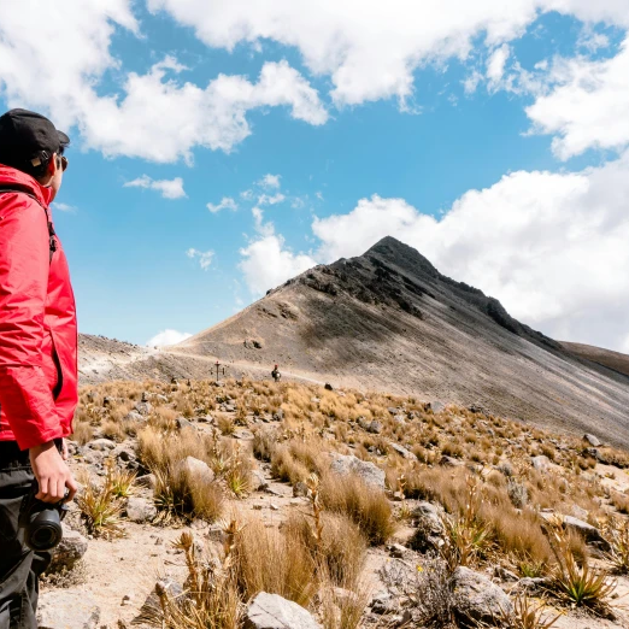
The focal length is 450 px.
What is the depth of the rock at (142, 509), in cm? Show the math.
Edge pixels: (124, 509), (157, 509)
True span ~ 37.2 cm
Span in pixels = 157 - 124 = 33 px
Distance = focal length * true span / span in pixels = 450 * 37.2 / 33 = 507.3 cm
